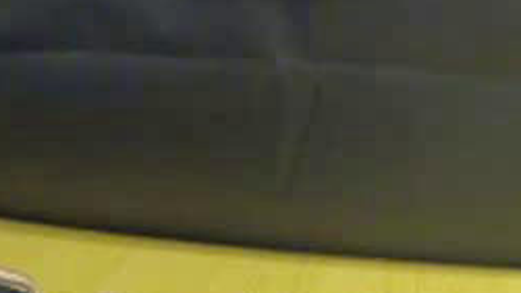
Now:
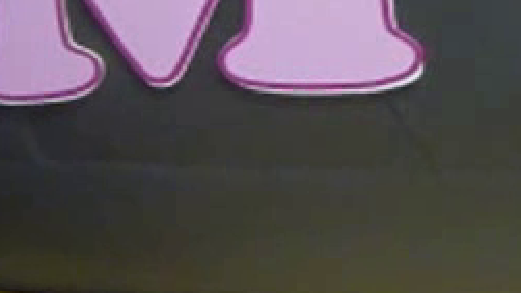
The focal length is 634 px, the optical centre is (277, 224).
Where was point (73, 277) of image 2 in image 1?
[285, 206]
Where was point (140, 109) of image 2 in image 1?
[449, 0]
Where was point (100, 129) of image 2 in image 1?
[383, 24]
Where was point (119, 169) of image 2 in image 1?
[396, 68]
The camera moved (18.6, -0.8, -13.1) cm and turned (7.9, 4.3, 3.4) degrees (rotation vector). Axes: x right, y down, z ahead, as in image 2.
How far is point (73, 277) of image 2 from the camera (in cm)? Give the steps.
Same point in image 1: (285, 206)
Lens distortion: too large to triangulate
Depth ≈ 64.4 cm
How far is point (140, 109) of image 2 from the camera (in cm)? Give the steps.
Same point in image 1: (449, 0)
Lens distortion: too large to triangulate
Depth ≈ 51.9 cm
